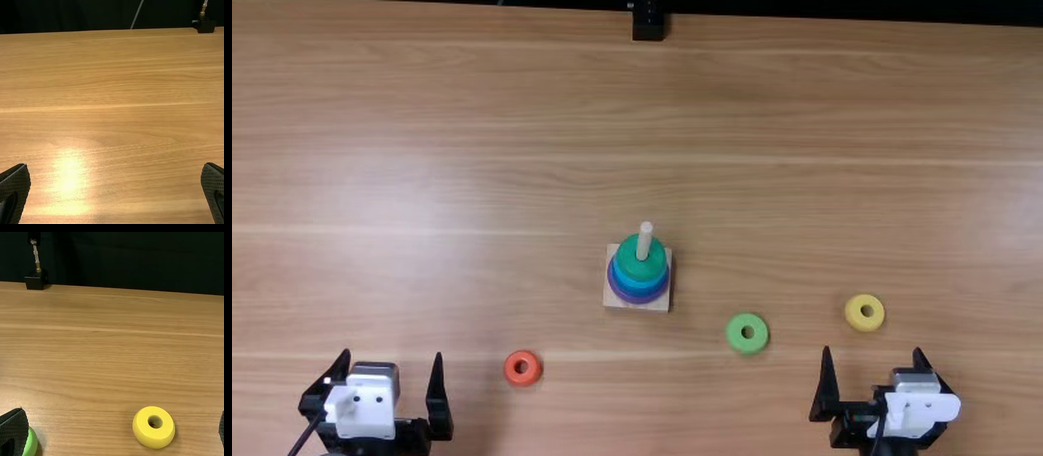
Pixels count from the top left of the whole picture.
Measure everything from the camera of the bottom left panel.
Input: How far do you reckon the spot at pixel (220,373) is from the spot at pixel (112,281)? (Unit: cm) Just the number.
Output: 50
Input: Depth to the spot at pixel (88,265), please. (Unit: cm) Just the number.
Output: 68
Input: For this image, determine the depth of the spot at pixel (112,281). (Unit: cm) Just the number.
Output: 70
Input: How far is the spot at pixel (220,373) from me, looking through this camera? (Unit: cm) Just the number.
Output: 32
Input: How much distance separates the camera from the spot at pixel (209,381)? (Unit: cm) Just the number.
Output: 31
Input: What distance separates the spot at pixel (36,333) from the camera? (Unit: cm) Just the number.
Output: 40
Input: Estimate the real-world distance between the spot at pixel (158,280) and the spot at pixel (153,393). (Unit: cm) Just the number.
Output: 50
Input: How far does the camera sit from the spot at pixel (153,393)? (Unit: cm) Just the number.
Output: 29
